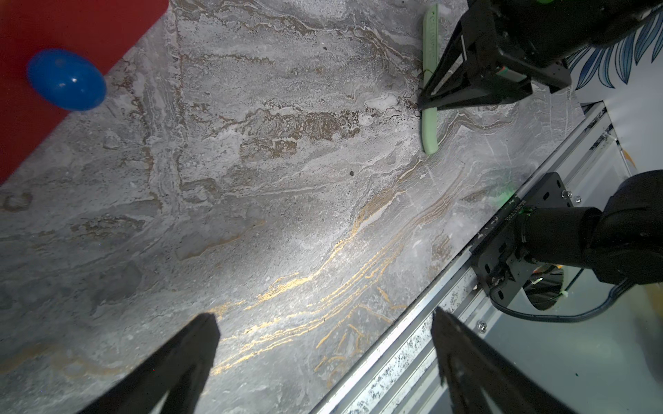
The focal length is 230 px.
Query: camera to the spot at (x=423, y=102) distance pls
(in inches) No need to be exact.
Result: 10 inches
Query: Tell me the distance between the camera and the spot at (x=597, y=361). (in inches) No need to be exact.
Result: 13 inches
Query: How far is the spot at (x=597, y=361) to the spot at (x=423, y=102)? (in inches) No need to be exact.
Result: 17 inches
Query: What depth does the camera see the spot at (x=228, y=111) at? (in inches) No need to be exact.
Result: 8 inches
